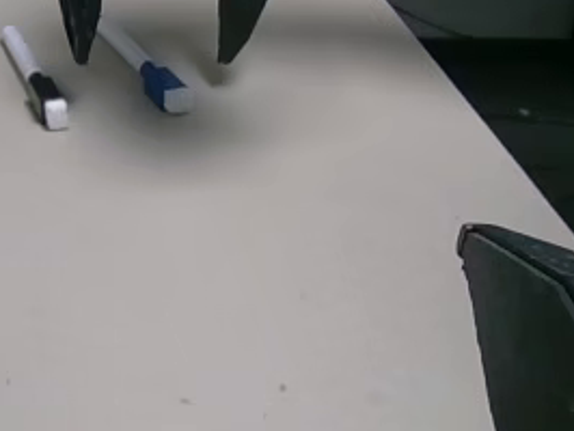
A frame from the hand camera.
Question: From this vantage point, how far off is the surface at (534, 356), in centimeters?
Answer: 11 centimeters

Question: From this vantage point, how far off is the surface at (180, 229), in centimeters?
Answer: 30 centimeters

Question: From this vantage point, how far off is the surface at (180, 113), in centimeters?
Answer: 38 centimeters

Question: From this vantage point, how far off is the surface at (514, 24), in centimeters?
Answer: 249 centimeters

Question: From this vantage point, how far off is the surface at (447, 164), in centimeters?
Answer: 36 centimeters

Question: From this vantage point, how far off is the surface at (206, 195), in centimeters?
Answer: 32 centimeters

